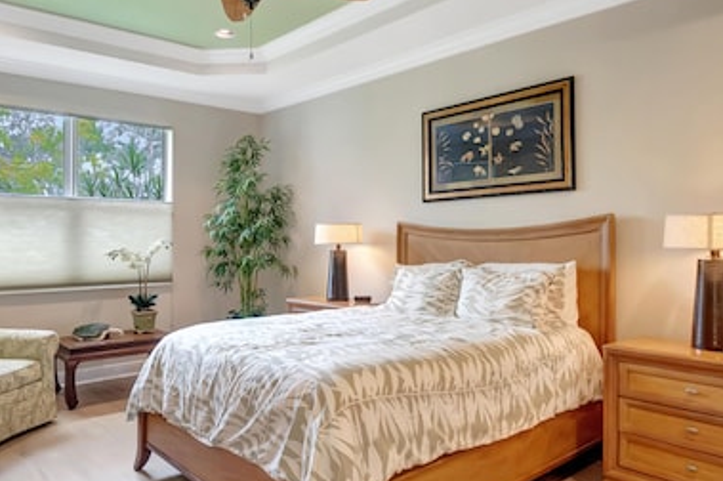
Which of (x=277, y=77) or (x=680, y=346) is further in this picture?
(x=277, y=77)

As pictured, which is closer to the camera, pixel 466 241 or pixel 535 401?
pixel 535 401

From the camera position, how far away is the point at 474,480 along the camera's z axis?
248cm

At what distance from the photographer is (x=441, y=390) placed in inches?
93.4

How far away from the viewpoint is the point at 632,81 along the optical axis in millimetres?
3437

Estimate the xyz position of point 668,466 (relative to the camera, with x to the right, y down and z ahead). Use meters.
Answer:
(1.39, 1.04, 2.78)

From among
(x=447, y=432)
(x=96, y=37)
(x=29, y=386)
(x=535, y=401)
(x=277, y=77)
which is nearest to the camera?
(x=447, y=432)

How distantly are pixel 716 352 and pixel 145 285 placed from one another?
430 centimetres

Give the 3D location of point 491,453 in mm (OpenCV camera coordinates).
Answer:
(557, 934, 2583)

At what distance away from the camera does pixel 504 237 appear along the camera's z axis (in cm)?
396

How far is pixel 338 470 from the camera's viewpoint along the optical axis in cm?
190

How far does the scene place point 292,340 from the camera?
2.67m

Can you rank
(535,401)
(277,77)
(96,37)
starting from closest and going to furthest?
(535,401) < (96,37) < (277,77)

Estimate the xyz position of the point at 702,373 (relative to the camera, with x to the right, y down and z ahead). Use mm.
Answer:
(1495, 586, 2703)

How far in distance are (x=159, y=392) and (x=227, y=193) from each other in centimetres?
300

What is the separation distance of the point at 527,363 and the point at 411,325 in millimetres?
653

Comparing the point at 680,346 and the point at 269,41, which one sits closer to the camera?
the point at 680,346

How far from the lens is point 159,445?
2.89 meters

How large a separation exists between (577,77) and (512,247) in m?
1.13

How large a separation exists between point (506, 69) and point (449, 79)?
47 cm

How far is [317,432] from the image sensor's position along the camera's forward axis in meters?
1.94

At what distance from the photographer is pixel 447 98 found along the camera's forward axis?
4328 millimetres

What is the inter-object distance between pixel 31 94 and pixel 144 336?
2.21 meters
